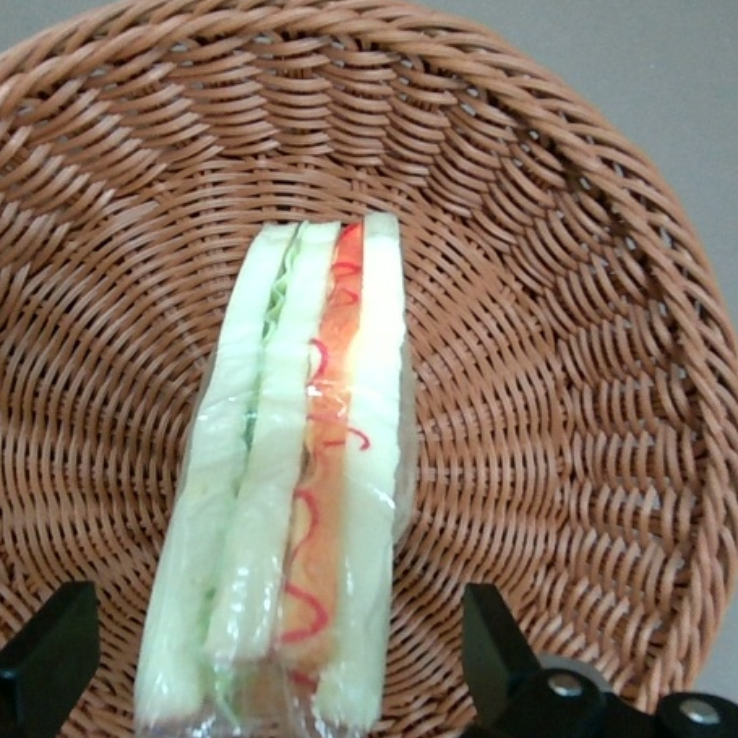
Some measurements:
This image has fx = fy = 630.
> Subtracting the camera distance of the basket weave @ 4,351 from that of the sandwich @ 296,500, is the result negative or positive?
Negative
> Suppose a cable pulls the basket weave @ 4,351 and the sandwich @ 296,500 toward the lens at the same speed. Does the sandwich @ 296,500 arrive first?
Yes
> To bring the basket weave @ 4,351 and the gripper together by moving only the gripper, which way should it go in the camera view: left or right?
Left
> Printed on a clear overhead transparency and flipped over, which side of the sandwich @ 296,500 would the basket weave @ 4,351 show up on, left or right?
Right
